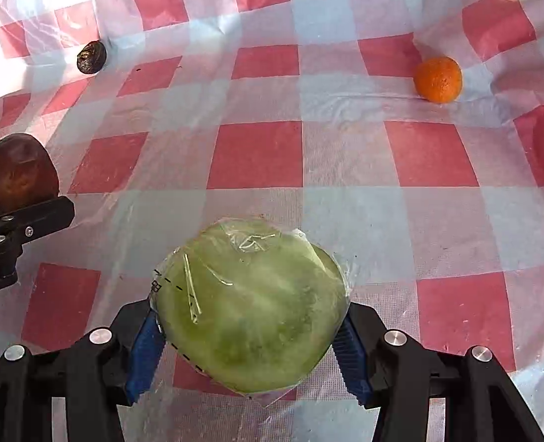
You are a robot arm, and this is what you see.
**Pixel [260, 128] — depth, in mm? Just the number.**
200

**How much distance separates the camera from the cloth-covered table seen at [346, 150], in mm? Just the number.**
182

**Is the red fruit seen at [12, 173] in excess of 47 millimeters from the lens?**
yep

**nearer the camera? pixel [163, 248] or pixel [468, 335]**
pixel [468, 335]

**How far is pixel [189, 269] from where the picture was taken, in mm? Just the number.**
94

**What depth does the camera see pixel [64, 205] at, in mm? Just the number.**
142

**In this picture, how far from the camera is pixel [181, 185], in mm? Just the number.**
182

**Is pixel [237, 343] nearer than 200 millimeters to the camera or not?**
yep

